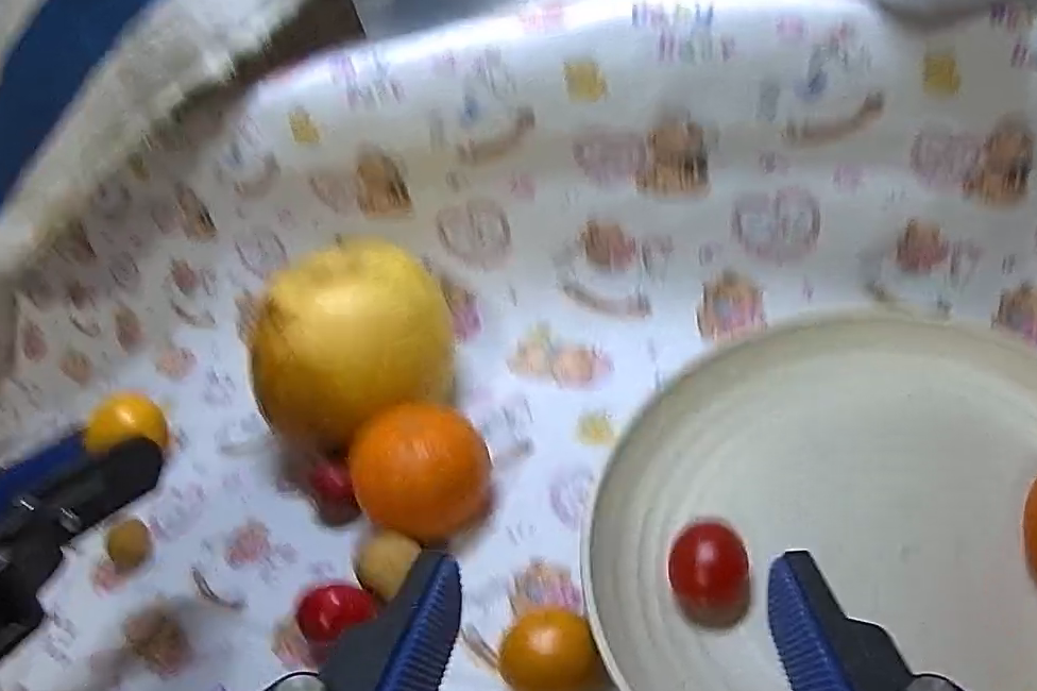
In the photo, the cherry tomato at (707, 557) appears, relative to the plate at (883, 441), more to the left.
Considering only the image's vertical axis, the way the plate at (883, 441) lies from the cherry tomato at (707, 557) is up.
